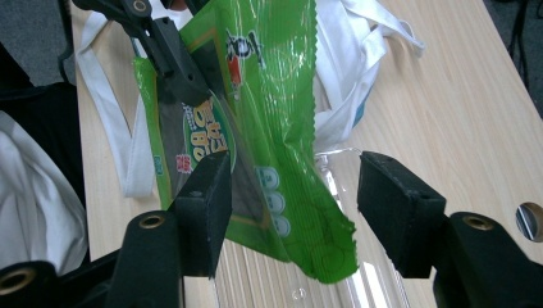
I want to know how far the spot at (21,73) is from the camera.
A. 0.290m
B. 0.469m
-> B.
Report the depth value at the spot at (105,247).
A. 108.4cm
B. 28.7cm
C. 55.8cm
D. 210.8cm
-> B.
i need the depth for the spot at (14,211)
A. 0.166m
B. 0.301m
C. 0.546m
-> B.
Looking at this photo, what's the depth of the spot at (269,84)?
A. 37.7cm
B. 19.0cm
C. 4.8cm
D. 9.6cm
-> D.
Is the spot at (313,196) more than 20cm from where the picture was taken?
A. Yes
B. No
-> B.
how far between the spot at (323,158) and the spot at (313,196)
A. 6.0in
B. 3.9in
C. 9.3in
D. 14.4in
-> C.
